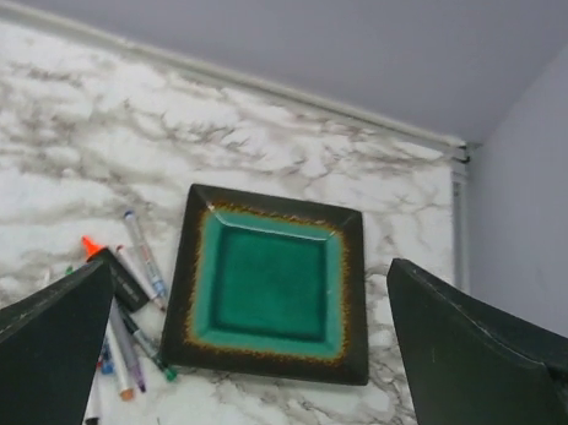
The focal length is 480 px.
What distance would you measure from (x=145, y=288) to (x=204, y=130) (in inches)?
9.30

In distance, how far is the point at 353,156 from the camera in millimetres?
666

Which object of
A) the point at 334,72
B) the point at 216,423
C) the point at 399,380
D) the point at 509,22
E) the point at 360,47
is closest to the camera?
the point at 216,423

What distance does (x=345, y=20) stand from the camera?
2.030 feet

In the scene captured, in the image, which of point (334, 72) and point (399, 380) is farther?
point (334, 72)

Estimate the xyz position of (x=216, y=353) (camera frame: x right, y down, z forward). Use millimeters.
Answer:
(-65, 136, 464)

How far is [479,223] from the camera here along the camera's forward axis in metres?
0.660

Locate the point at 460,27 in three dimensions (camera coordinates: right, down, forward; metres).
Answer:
(0.219, -0.230, 0.600)

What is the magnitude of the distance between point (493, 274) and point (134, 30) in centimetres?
59.3

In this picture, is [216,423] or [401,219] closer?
[216,423]

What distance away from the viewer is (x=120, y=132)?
59.7cm

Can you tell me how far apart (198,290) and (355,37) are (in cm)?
38.9

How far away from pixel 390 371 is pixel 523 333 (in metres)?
0.453

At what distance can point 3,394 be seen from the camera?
3.41 inches

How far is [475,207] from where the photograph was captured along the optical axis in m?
0.677

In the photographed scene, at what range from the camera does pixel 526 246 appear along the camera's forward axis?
1.840 ft

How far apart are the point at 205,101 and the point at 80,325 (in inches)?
22.50

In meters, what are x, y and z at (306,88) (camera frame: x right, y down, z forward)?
(0.032, -0.184, 0.716)

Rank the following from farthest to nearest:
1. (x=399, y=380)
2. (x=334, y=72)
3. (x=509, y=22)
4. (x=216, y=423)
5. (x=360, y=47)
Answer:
(x=334, y=72) > (x=360, y=47) > (x=509, y=22) > (x=399, y=380) > (x=216, y=423)

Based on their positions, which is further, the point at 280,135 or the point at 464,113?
the point at 464,113

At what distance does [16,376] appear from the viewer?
0.300 ft

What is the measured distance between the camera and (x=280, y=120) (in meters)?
0.672

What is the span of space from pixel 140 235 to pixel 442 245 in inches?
14.58
